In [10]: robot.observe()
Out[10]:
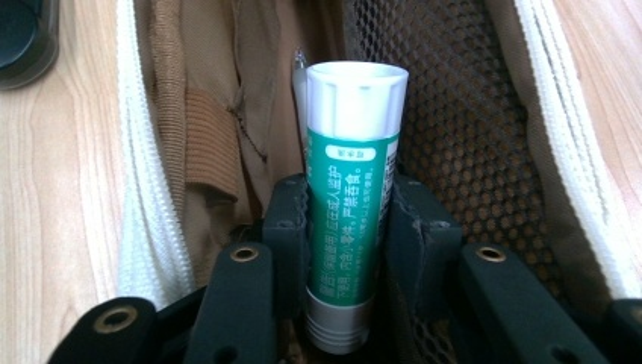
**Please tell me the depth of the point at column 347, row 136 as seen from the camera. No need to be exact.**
~3 in.

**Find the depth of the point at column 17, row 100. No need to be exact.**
~7 in.

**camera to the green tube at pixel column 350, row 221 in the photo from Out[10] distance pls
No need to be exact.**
~3 in.

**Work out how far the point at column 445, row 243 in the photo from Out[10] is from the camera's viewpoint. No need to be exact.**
~3 in.

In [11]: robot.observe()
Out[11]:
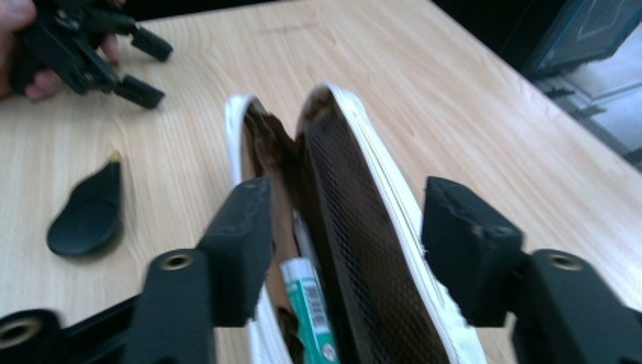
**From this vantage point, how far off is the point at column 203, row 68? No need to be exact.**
~15 in.

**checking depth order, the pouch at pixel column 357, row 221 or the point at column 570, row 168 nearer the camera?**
The pouch at pixel column 357, row 221.

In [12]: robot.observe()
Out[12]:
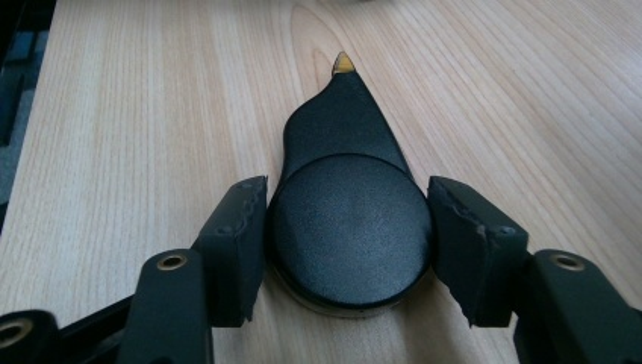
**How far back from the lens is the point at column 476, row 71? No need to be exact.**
~6 in.

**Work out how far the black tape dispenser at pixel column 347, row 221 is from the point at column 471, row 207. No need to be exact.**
~1 in.

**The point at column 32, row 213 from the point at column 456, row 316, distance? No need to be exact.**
~6 in.

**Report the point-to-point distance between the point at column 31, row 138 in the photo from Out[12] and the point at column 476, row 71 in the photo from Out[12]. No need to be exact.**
~8 in.

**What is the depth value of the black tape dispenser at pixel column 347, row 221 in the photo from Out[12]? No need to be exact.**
~3 in.

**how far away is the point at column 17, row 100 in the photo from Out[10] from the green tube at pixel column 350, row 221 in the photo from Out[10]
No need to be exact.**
~8 in.

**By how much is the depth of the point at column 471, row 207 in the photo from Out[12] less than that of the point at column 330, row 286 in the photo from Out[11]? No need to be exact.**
6 in.

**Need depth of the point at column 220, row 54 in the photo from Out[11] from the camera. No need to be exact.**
~16 in.

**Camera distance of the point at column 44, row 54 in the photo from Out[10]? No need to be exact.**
~7 in.

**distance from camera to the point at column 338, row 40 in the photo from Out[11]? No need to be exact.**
~17 in.

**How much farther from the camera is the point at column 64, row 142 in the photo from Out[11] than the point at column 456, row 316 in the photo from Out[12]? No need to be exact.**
8 in.

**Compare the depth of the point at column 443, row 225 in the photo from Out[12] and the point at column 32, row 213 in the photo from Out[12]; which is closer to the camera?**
The point at column 443, row 225 in the photo from Out[12].

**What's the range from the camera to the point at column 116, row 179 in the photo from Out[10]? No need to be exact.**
~6 in.

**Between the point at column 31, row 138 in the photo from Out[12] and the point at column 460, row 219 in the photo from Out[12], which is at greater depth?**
The point at column 31, row 138 in the photo from Out[12].

